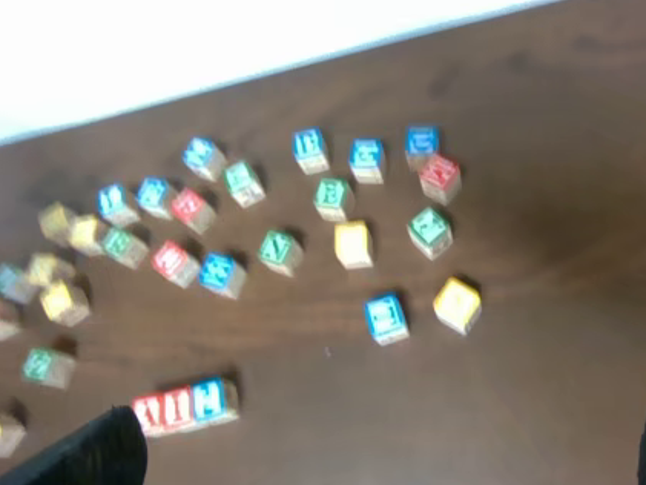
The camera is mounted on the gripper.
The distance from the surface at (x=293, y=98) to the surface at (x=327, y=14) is 0.104 metres.
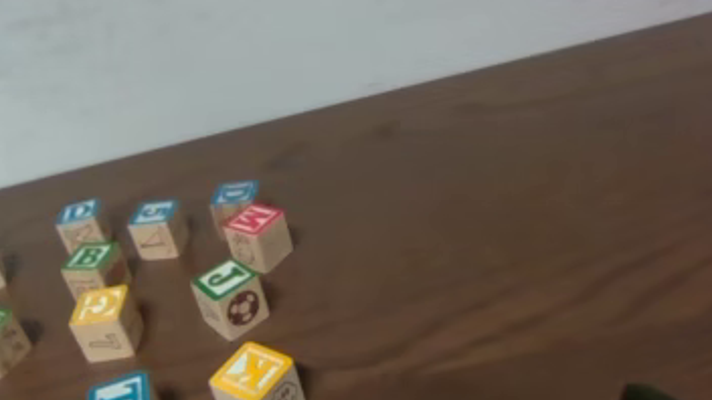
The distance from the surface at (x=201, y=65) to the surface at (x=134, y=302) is 0.276 metres.
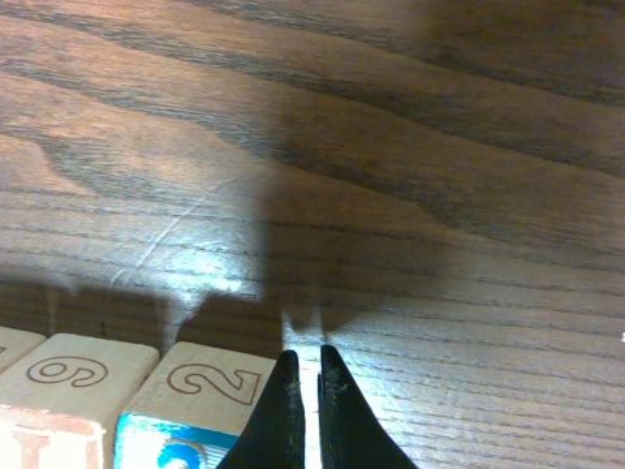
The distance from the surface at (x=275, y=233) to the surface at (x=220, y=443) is 0.047 metres.
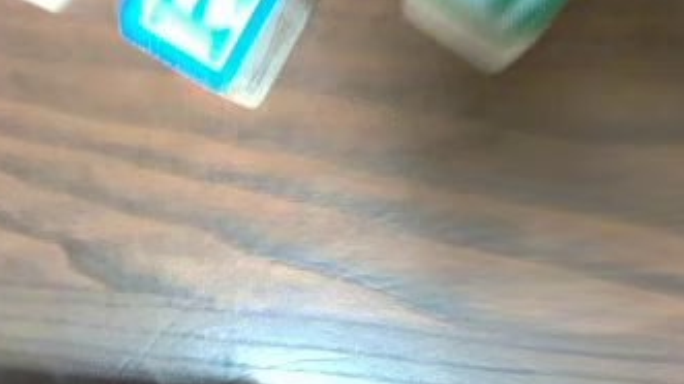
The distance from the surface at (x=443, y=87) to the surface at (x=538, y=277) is 0.055 metres.
